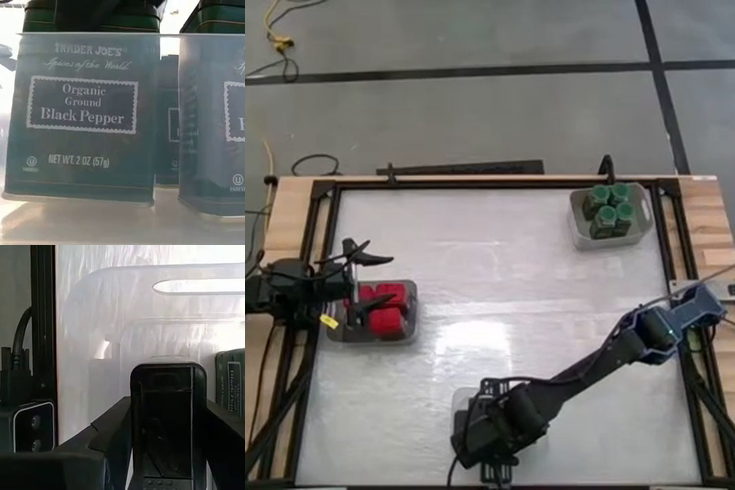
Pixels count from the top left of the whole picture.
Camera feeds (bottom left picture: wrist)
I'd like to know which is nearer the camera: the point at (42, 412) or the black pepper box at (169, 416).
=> Going with the black pepper box at (169, 416).
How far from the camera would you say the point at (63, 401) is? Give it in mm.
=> It's roughly 196 millimetres from the lens.
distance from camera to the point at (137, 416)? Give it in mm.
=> It's 90 millimetres away.
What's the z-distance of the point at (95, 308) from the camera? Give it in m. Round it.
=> Its depth is about 0.19 metres.
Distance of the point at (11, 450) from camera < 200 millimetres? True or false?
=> true
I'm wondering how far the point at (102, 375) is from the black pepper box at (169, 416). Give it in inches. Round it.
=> It comes to 4 inches.
